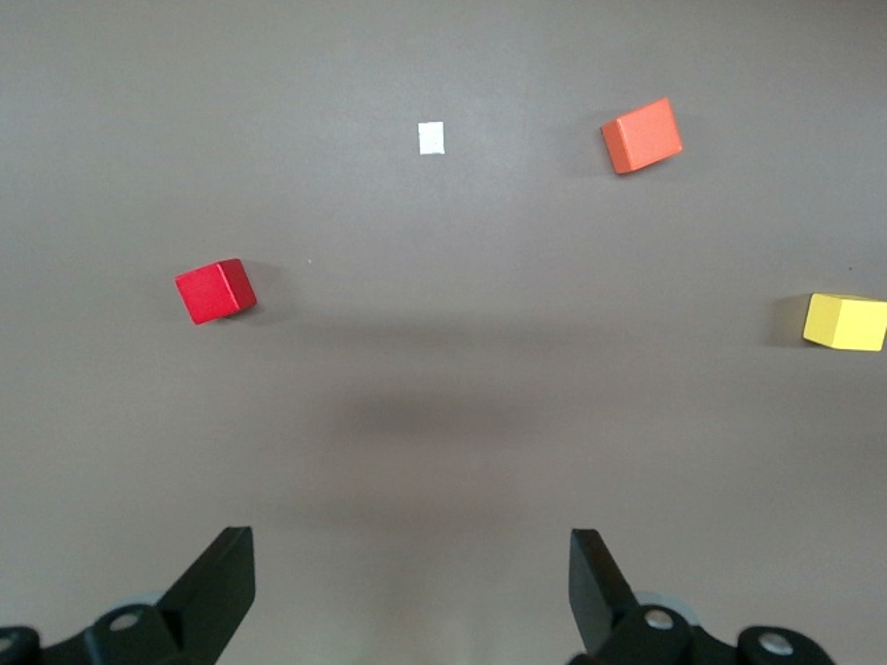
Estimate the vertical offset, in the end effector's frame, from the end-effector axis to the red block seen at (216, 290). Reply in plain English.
Approximately 3.1 in up.

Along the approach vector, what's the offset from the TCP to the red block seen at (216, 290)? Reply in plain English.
Still 13.9 in.

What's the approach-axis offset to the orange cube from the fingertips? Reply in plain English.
Something like 13.1 in.

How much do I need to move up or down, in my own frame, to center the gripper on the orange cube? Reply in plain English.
8.4 in up relative to the gripper axis.

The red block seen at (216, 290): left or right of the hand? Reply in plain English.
Left!

